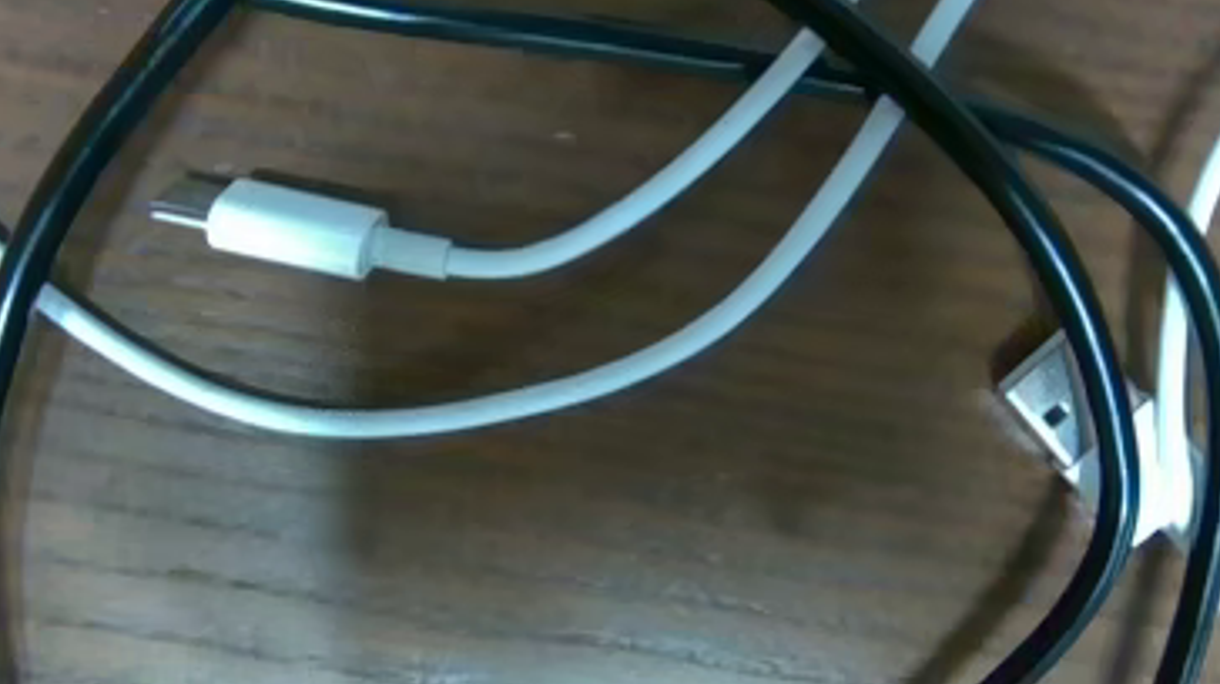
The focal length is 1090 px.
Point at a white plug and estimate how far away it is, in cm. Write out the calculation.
Position in the image: (299, 229)
Edges: (161, 197), (448, 263)
Apparent size = sqrt((448 - 161)**2 + (263 - 197)**2) = 294 px
True size ~ 3.3 cm
Distance from the camera = focal length * true size / apparent size = 1090 * 3.3 / 294 = 12.2 cm
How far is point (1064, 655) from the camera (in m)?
0.131
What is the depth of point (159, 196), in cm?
12.1
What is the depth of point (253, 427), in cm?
12.6
